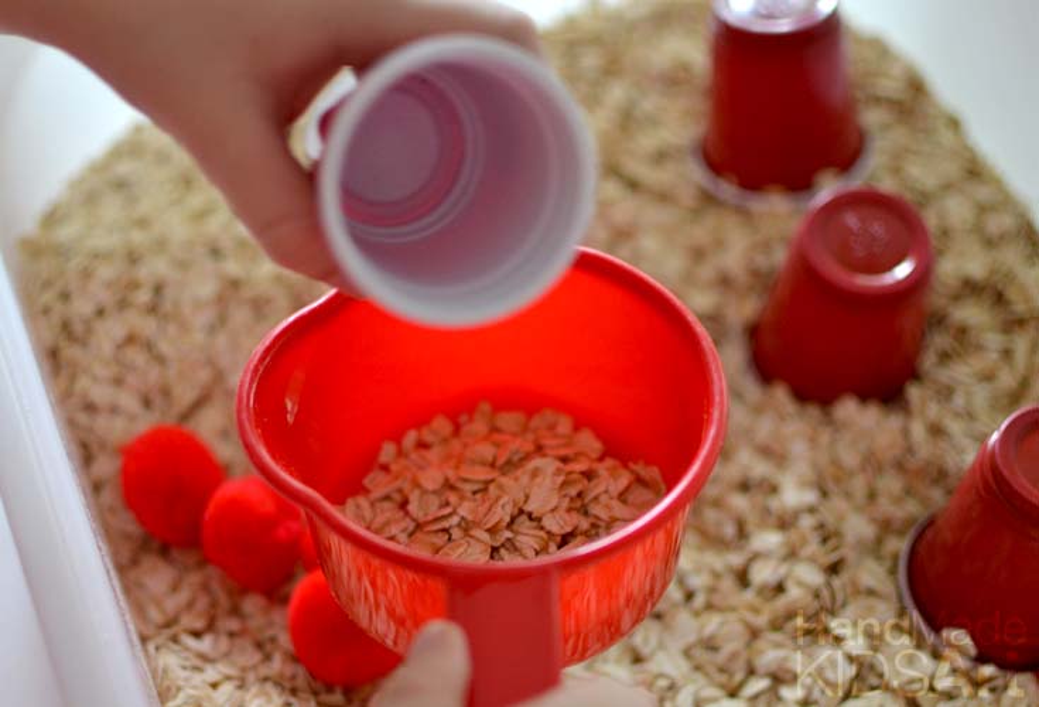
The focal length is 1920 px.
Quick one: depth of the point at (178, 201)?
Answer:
48.0 centimeters
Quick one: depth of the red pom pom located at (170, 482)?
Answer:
39.4 centimeters
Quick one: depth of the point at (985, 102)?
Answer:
46.9 centimeters
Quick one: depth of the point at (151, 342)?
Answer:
44.0 centimeters
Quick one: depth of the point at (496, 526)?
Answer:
33.7 centimeters
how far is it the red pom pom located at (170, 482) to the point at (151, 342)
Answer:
5.6 centimeters
